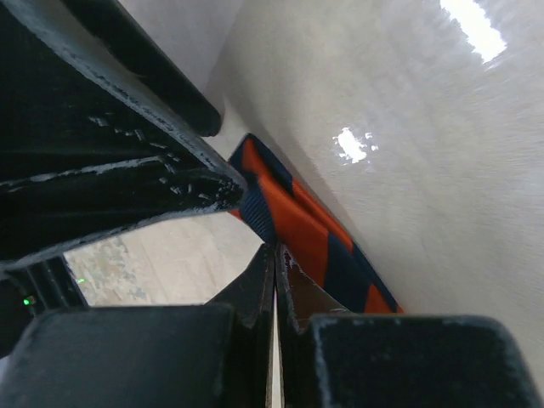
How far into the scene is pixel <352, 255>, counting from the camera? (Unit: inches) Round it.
5 inches.
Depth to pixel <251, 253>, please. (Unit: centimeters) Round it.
Roughly 17 centimeters.
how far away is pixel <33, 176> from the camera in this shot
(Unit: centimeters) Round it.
The depth is 8 centimeters.
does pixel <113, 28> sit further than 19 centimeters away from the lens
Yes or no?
No
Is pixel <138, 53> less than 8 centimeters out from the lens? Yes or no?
No
